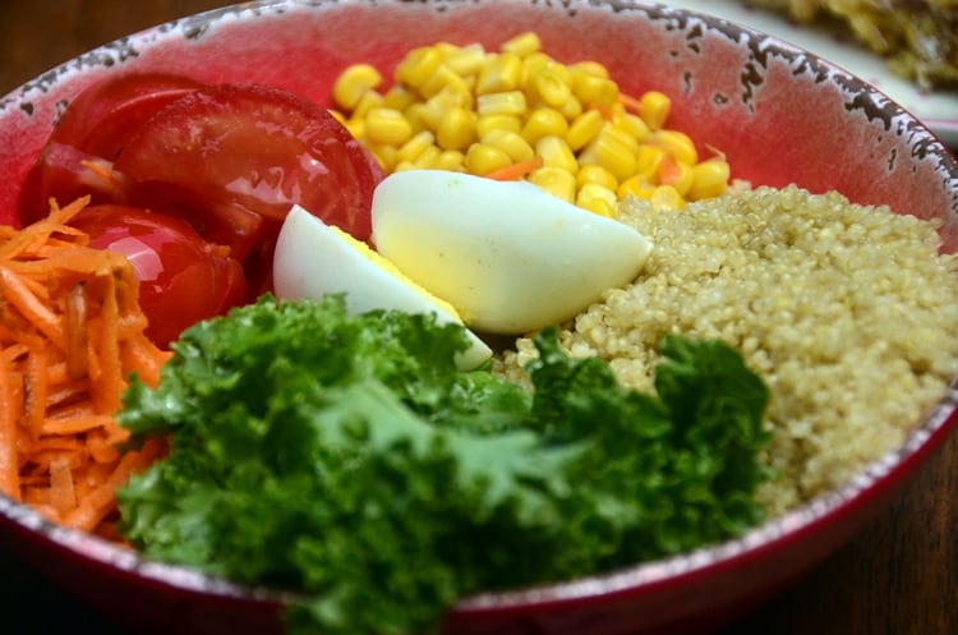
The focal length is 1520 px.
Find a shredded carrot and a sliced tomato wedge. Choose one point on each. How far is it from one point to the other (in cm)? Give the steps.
Shredded carrot: at (516, 170), depth ≈ 31.7 cm
Sliced tomato wedge: at (253, 159), depth ≈ 29.0 cm
Gap across the image ≈ 5.1 cm
Depth gap = 31.7 - 29.0 = 2.7 cm
Total distance = sqrt(gap across the image^2 + depth gap^2) = sqrt(5.1^2 + 2.7^2) = 5.8 cm
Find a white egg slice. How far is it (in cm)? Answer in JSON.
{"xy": [501, 247], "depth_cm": 27.6}
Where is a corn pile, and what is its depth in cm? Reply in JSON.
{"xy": [525, 124], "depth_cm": 33.1}
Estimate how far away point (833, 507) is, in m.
0.222
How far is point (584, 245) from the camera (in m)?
0.275
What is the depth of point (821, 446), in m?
0.233
